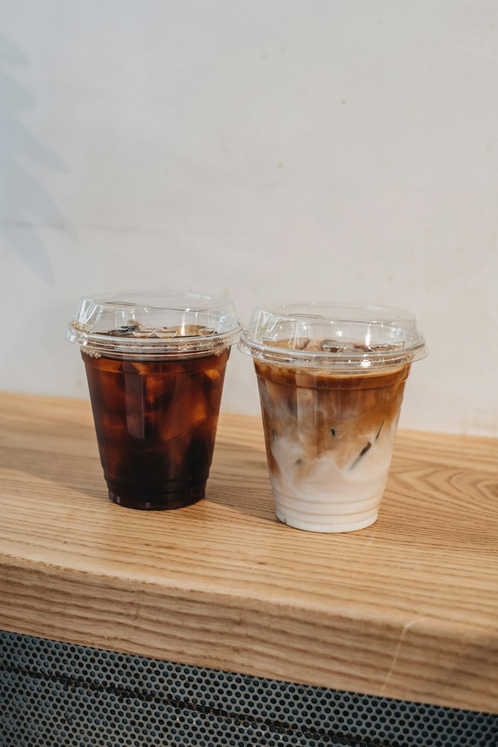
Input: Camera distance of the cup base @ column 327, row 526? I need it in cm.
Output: Close to 51.8 cm.
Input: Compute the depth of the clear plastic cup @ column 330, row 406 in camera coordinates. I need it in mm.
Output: Approximately 488 mm.
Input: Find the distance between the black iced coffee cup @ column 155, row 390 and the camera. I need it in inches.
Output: I'd estimate 20.4 in.
